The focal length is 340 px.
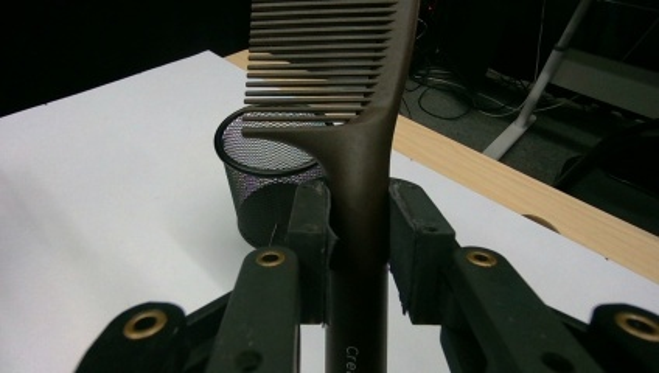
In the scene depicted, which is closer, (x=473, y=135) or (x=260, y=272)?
(x=260, y=272)

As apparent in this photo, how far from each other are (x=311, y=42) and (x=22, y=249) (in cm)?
32.8

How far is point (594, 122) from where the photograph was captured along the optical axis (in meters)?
1.608

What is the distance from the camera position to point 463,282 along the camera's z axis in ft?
0.208

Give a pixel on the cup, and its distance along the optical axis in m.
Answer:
[268, 176], 0.224 m

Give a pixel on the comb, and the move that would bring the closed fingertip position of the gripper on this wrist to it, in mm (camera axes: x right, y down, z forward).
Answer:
(358, 117), offset (0, -26, -16)

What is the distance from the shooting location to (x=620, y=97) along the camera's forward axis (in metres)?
1.236

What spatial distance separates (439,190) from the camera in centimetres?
35.4

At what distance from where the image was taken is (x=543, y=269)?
0.948ft

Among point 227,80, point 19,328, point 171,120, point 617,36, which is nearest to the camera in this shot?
point 19,328

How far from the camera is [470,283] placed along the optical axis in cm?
6.2

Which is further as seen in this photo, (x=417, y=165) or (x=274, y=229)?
(x=417, y=165)

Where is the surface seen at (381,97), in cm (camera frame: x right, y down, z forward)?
(1.5, -2.6, 9.7)

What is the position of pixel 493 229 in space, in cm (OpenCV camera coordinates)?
(15.6, 4.1, 32.0)

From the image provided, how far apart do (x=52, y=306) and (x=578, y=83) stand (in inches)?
65.30

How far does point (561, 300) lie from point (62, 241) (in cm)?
42.3

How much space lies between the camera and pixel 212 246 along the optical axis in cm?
29.6

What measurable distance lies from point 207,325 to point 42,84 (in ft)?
2.690

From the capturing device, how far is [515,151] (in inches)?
56.30
